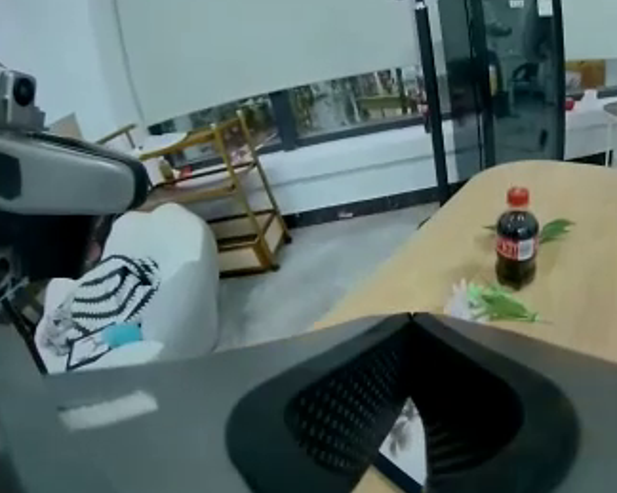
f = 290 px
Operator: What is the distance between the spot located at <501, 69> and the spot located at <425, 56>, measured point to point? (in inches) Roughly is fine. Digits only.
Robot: 12
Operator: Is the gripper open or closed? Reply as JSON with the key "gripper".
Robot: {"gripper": "closed"}
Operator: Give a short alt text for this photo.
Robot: Robot gripper beside a wooden table with a cola bottle
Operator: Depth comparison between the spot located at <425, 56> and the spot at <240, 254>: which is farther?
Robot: spot at <240, 254>
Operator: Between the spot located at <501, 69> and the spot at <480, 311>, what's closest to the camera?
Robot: spot at <480, 311>
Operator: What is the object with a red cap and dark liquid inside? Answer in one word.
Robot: Bottle
